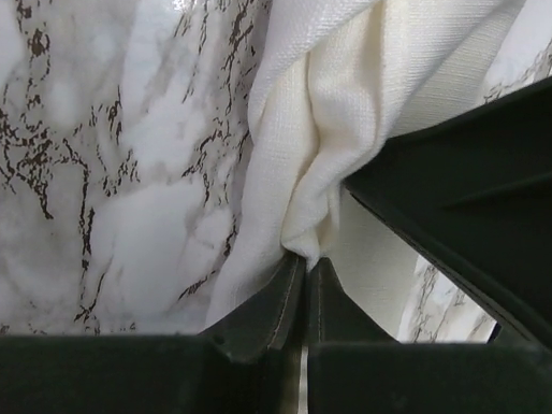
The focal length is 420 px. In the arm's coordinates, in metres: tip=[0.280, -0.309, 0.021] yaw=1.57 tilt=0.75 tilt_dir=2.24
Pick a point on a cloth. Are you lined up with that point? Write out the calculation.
Cloth: pixel (376, 29)
Spot straight below the gripper: (298, 256)
Offset right in the picture ≈ 0.012 m
Offset up in the picture ≈ 0.077 m
Picture right, in the arm's axes = (cos(yaw), sin(yaw)) = (cos(1.57), sin(1.57)) = (0.001, 1.000)
Picture up, in the arm's axes = (-sin(yaw), cos(yaw)) = (-1.000, 0.001)
Move = offset right × picture right + offset up × picture up = 0.012 × (0.001, 1.000) + 0.077 × (-1.000, 0.001) = (-0.077, 0.012) m
Target = tip + move = (0.280, -0.309) + (-0.077, 0.012) = (0.203, -0.297) m
Distance to move = √((-0.077)² + 0.012²) = 0.078 m
Lined up (within 0.02 m)? 0.078 ≥ 0.02, so no
